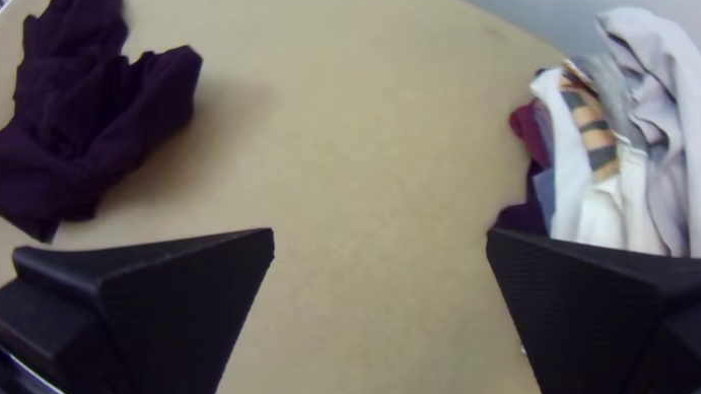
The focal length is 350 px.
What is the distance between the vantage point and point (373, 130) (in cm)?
34.3

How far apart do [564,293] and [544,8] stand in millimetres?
523

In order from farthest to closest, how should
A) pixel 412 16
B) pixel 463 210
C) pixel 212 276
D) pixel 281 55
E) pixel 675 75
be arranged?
1. pixel 412 16
2. pixel 281 55
3. pixel 463 210
4. pixel 675 75
5. pixel 212 276

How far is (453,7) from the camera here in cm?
41.6

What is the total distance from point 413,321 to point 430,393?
2.78 inches

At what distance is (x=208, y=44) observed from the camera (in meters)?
0.363

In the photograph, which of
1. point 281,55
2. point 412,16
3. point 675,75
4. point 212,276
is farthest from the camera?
point 412,16

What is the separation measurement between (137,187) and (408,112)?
292 millimetres

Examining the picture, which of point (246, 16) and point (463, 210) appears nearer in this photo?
point (463, 210)

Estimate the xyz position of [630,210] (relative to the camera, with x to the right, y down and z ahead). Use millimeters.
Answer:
(197, 18, 190)

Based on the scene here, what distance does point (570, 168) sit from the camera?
248 millimetres

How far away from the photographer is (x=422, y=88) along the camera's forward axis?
0.365 meters

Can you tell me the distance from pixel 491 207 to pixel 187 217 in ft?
0.960

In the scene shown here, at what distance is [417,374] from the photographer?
273 millimetres

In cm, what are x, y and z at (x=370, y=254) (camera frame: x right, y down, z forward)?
(1.7, 5.1, 30.5)

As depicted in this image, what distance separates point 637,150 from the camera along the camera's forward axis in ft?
0.613

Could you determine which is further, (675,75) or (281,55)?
(281,55)

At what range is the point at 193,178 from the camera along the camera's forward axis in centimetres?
31.3

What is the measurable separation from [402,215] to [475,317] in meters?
0.117

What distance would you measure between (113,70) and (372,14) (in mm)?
331

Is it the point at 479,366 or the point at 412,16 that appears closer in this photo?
the point at 479,366

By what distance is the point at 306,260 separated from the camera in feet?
0.981

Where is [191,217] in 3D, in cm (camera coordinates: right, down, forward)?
(-14.8, 2.3, 30.1)
